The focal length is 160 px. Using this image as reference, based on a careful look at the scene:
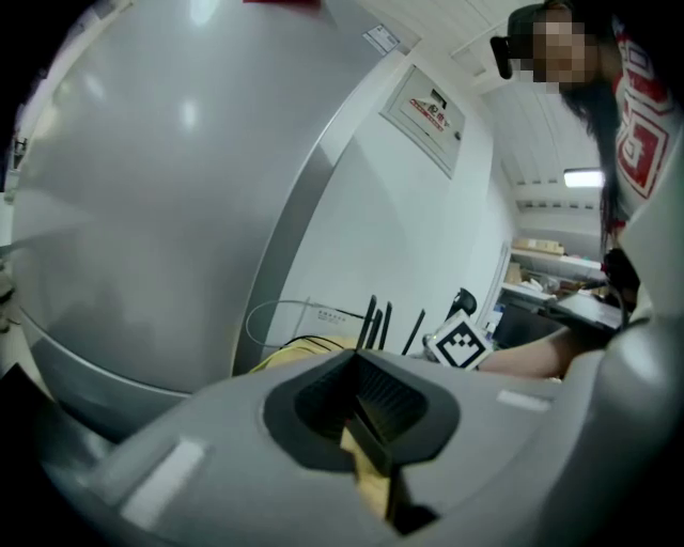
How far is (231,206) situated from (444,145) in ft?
3.033

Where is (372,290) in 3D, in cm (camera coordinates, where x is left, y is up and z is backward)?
(-10.0, -7.8, -62.1)

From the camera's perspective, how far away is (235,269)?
17.5 cm

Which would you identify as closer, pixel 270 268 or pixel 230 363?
pixel 230 363

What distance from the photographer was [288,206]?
2.043 ft

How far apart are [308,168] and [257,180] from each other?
572 mm

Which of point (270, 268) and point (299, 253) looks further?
point (270, 268)

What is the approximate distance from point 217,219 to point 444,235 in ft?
2.717

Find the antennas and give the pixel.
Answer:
(374, 318)

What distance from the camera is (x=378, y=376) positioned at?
0.078 m

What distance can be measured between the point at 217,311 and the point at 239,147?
202mm

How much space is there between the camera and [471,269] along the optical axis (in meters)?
1.182

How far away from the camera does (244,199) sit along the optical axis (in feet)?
0.525

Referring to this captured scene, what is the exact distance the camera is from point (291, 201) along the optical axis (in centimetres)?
62.3

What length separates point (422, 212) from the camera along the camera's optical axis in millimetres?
629

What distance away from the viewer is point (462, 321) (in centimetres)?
18.2

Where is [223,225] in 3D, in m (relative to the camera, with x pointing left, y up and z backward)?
(0.141, 0.051, -0.156)

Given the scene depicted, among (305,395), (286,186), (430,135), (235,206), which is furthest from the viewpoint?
(430,135)
